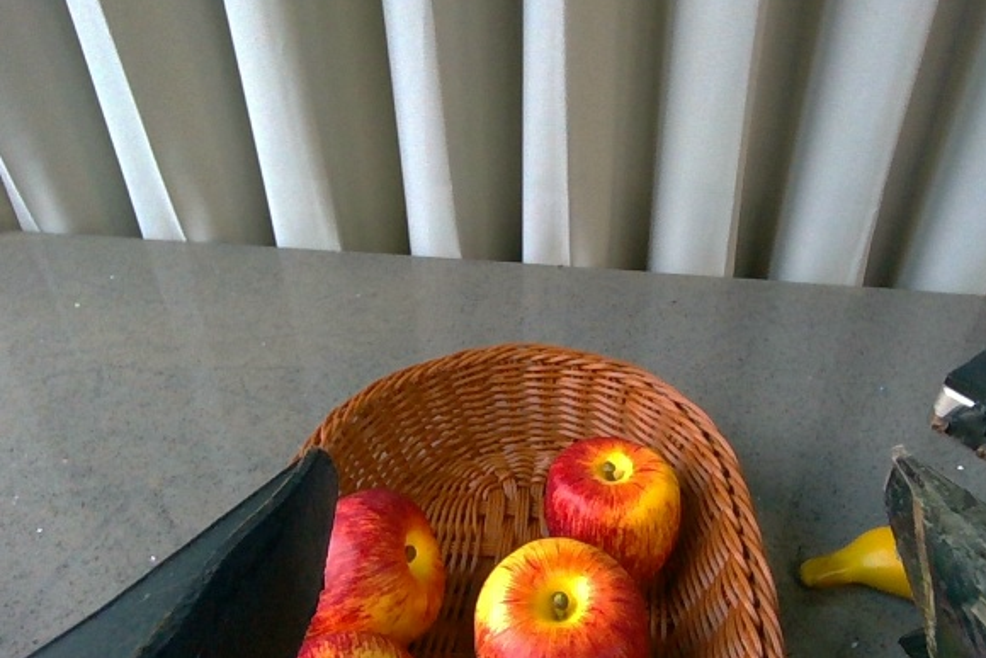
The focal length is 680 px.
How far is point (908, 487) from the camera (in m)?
0.093
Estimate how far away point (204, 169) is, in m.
0.693
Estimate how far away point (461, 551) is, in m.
0.365
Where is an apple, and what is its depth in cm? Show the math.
Position in the image: (561, 619)
Edge pixels: (475, 633), (648, 633)
Size in the image = 648 - 475 = 173 px
True size: about 7.0 cm
Depth = focal length * true size / size in the image = 680 * 7.0 / 173 = 27.5 cm
